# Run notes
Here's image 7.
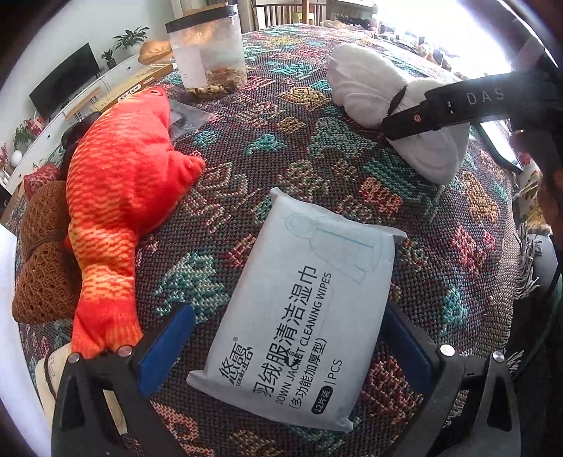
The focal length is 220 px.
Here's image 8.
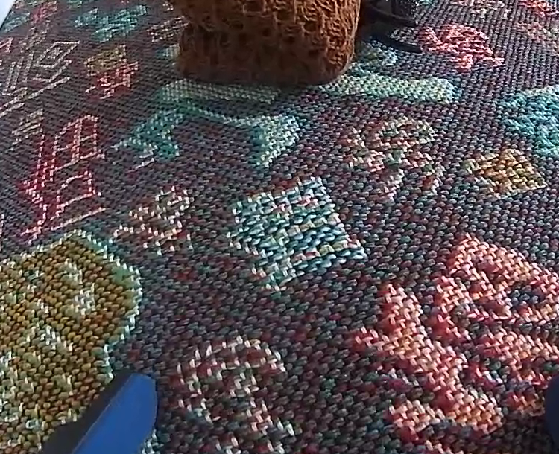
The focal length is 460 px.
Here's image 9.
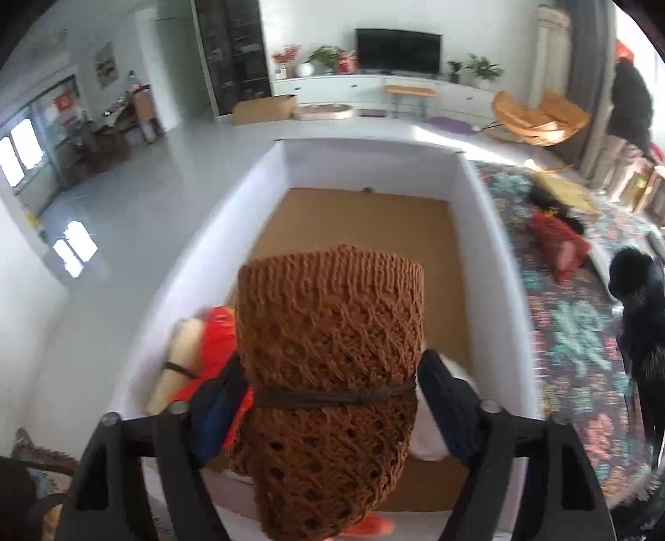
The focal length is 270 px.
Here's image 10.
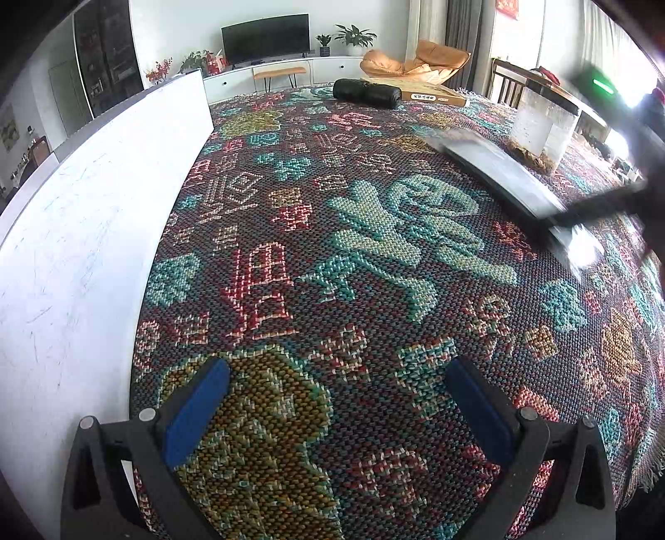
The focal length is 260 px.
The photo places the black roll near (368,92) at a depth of 12.0 in.
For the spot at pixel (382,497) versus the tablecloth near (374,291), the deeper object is the tablecloth near (374,291).
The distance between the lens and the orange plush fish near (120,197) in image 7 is 4.0 in.
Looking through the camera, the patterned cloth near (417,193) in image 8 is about 5.6 in away.
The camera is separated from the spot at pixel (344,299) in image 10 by 5.1 in.
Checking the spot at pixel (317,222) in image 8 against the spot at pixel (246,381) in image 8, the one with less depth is the spot at pixel (246,381) in image 8.
